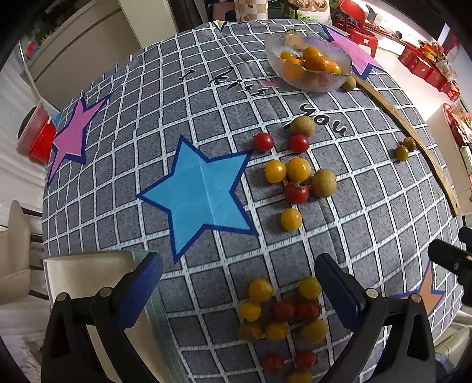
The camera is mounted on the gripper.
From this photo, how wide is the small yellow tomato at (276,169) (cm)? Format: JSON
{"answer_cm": 2.0}
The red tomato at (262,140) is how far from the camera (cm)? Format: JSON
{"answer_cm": 17.3}
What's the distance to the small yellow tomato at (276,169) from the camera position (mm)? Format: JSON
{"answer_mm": 162}
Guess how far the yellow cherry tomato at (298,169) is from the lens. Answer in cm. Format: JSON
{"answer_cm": 15.8}
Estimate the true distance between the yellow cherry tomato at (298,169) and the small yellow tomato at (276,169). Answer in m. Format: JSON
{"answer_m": 0.021}
